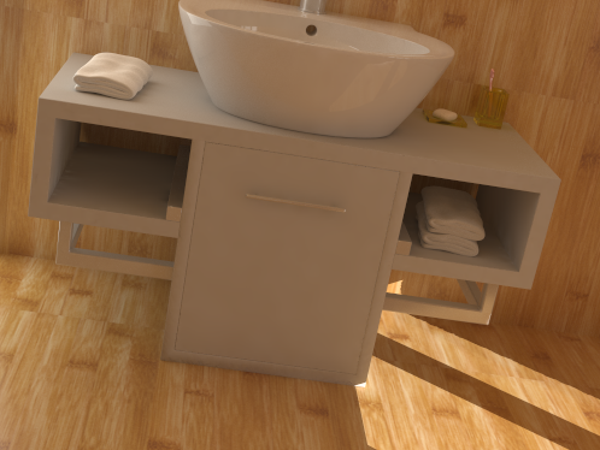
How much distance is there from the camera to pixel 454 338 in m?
2.86

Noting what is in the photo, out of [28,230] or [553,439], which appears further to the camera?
[28,230]

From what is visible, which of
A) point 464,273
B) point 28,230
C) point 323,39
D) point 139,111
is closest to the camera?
point 139,111

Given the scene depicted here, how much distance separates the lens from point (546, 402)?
2596 millimetres

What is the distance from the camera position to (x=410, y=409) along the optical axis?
244cm

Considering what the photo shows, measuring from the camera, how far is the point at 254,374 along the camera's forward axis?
8.09 feet

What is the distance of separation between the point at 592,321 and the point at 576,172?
452 mm

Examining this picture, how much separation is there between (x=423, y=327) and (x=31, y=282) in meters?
1.04

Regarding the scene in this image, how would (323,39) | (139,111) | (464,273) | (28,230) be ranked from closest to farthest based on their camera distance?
(139,111), (464,273), (323,39), (28,230)

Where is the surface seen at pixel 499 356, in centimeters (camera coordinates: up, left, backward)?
(-35, -52, -280)

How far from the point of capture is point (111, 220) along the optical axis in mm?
2329

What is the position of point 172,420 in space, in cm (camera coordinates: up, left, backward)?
(-41, 26, -221)

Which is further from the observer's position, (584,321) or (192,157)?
(584,321)

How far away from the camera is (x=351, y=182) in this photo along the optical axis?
233cm

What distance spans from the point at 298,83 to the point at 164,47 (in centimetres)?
59

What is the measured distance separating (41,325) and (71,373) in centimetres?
24

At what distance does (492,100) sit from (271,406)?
37.9 inches

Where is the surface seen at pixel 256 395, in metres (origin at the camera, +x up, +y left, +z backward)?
(-0.38, 0.10, -2.37)

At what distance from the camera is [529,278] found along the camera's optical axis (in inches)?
95.5

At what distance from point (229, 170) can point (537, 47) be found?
945 mm

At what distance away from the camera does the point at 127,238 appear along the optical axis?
287 cm

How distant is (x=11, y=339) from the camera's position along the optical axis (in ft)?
7.93

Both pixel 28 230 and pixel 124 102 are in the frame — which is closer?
pixel 124 102
